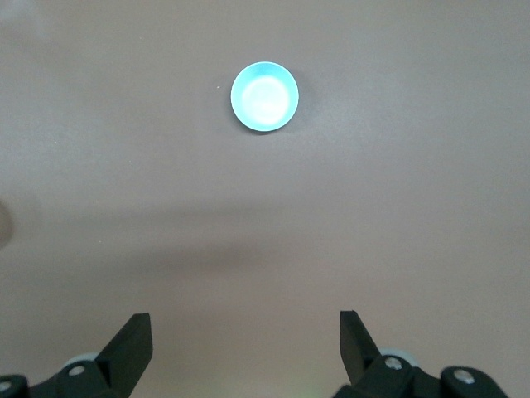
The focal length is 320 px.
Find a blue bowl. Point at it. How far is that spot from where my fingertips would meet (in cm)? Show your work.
Where the fingertips would meet: pixel (245, 317), depth ~ 16.4 cm
Blue bowl: pixel (264, 95), depth ~ 60.6 cm
Forward = object depth - fingertip depth = 60.6 - 16.4 = 44.2 cm
Right of the fingertips ~ 0.6 cm
Down from the fingertips ~ -25.7 cm
Straight-line distance = sqrt(forward**2 + right**2 + down**2) = sqrt(44.2**2 + 0.6**2 + (-25.7)**2) = 51.1 cm
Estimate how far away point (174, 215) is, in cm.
63.8
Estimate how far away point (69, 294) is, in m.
0.663
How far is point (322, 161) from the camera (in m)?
0.620
